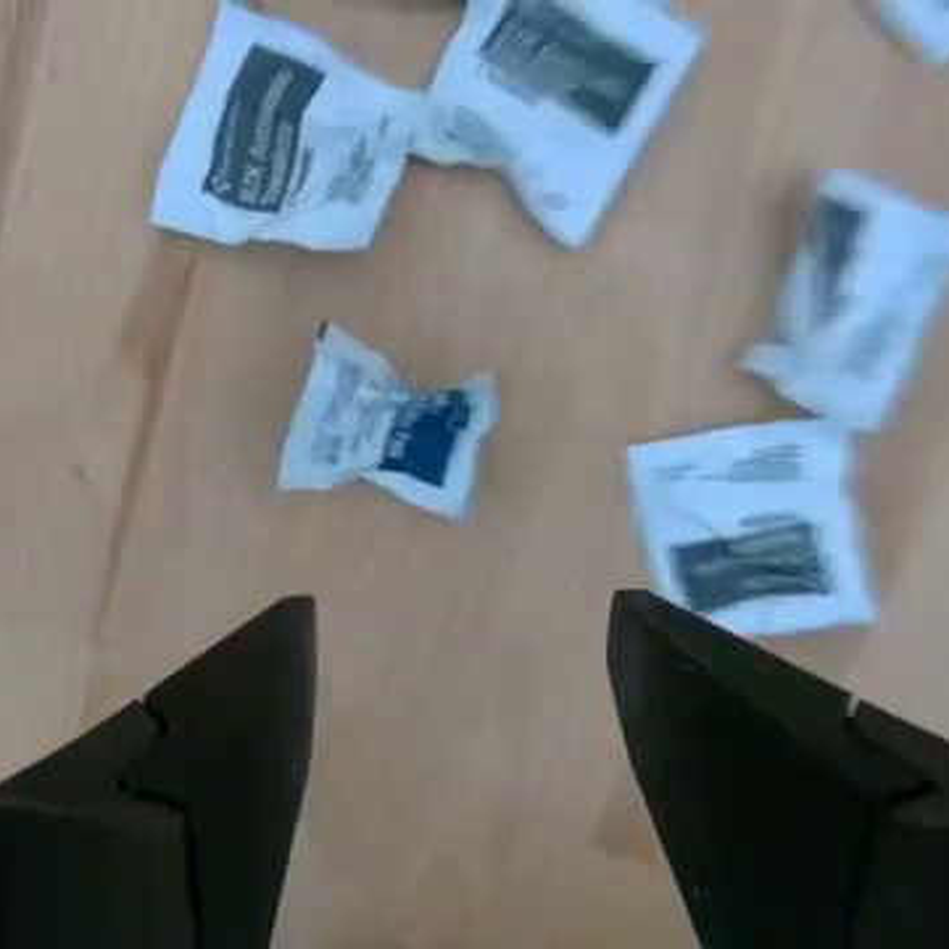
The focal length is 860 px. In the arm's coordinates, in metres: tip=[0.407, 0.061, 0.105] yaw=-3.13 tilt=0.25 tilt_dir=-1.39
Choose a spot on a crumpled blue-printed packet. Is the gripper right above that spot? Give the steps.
Crumpled blue-printed packet: pixel (386, 431)
Spot straight below the gripper: (438, 509)
Gap right in the picture ≈ -0.013 m
Gap up in the picture ≈ 0.019 m
Picture right, in the arm's axes = (cos(yaw), sin(yaw)) = (cos(-3.13), sin(-3.13)) = (-1.000, -0.012)
Picture up, in the arm's axes = (-sin(yaw), cos(yaw)) = (0.012, -1.000)
Move = gap right × picture right + gap up × picture up = -0.013 × (-1.000, -0.012) + 0.019 × (0.012, -1.000) = (0.013, -0.019) m
Goal = tip + move = (0.407, 0.061) + (0.013, -0.019) = (0.420, 0.042) m
Distance to move = √(0.013² + (-0.019)²) = 0.023 m
Lined up (within 0.02 m)? 0.023 ≥ 0.02, so no
